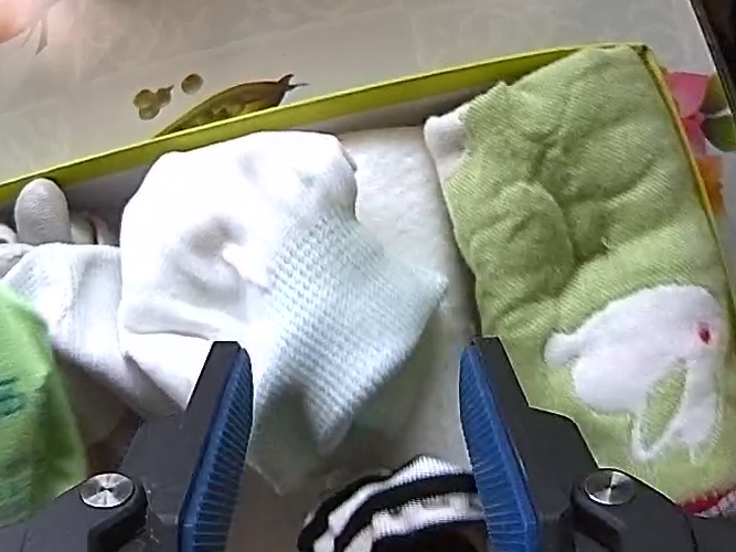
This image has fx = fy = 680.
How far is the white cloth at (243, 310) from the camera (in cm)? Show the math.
Actual size ~ 6.1 cm
Endpoints: (164, 391), (355, 197)
Size in pixels = sqrt((355 - 164)**2 + (391 - 197)**2) = 272 px
Distance = focal length * actual size / size in pixels = 680 * 6.1 / 272 = 15.2 cm
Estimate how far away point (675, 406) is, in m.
0.121
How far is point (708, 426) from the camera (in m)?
0.118
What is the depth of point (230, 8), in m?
0.232
